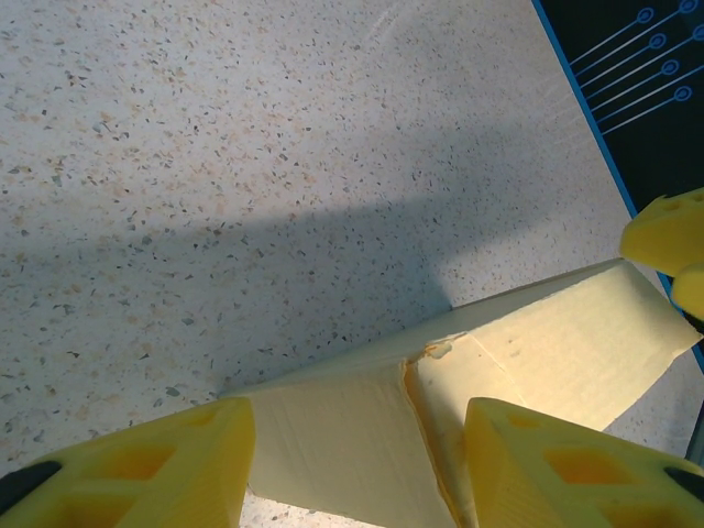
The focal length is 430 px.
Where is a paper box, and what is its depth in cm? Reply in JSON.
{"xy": [360, 428], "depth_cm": 10.3}
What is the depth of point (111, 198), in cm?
16.1
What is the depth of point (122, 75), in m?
0.179
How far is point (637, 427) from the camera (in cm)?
36.7
